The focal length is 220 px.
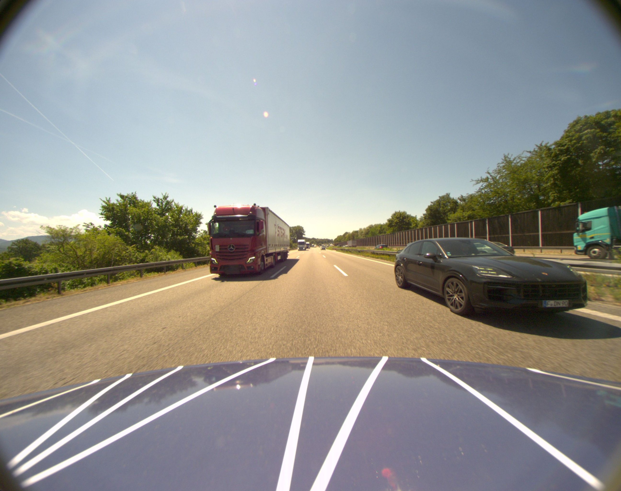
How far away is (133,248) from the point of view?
60.8ft

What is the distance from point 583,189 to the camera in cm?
2296

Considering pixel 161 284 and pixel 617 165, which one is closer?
pixel 161 284

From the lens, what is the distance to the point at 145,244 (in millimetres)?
21384

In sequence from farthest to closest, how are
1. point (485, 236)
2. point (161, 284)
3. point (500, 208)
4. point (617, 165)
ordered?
point (485, 236) → point (500, 208) → point (617, 165) → point (161, 284)

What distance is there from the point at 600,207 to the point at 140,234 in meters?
44.5

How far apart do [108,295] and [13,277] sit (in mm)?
5247

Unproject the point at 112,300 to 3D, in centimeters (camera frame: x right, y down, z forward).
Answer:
(-678, 180, 744)

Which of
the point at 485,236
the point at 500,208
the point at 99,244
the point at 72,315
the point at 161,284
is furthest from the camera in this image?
the point at 485,236

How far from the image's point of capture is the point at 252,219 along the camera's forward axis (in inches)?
444

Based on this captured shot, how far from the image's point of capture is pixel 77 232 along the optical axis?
13.0m

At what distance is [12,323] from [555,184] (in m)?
42.4

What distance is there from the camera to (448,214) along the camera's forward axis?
45.9m

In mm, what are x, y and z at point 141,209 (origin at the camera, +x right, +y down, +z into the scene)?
(-16040, -3579, 20569)

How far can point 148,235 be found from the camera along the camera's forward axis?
21283 millimetres

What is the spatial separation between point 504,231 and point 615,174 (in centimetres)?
1235

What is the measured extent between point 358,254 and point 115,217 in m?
29.0

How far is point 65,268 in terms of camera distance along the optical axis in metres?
11.5

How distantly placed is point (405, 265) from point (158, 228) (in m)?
23.6

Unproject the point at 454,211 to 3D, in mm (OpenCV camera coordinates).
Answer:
(30155, -7712, 46077)

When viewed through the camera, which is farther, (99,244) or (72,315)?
(99,244)

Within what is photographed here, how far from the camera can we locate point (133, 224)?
21.0m

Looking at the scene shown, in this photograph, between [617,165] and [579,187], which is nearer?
[617,165]
